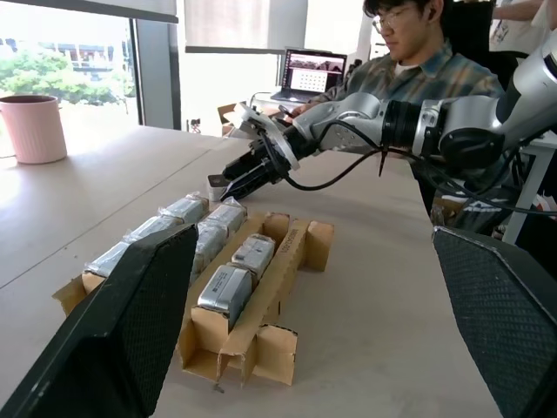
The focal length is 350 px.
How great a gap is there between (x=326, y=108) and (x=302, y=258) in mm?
210

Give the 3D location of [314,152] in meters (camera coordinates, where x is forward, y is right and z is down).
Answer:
(0.465, 0.042, -0.073)

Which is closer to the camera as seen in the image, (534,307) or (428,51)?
(534,307)

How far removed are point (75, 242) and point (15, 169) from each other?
0.269m

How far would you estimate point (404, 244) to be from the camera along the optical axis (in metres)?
0.389

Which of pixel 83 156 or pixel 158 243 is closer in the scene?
pixel 158 243

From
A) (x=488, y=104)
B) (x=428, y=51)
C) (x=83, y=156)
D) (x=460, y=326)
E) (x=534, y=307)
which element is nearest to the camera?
(x=534, y=307)

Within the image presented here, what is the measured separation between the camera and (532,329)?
2.44 inches

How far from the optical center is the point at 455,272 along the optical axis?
0.294 ft

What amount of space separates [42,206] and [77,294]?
23.8 cm

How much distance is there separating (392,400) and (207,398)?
4.67 inches

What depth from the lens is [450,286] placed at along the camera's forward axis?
9.3 cm

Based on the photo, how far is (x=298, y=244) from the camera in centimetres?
31.4

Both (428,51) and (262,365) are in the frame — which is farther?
(428,51)

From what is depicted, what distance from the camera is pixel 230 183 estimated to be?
18.08 inches

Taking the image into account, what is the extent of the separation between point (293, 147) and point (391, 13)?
612mm

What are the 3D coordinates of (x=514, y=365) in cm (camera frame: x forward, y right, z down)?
(6.6, 4.5, 3.1)

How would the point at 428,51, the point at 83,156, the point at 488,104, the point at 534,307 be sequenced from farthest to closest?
1. the point at 428,51
2. the point at 83,156
3. the point at 488,104
4. the point at 534,307

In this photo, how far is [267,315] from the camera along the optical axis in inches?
9.40

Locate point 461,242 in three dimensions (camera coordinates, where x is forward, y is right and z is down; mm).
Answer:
(86, 45, 9)

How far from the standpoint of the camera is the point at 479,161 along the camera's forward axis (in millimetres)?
379

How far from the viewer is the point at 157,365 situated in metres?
0.072

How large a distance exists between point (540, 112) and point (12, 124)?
0.670 meters
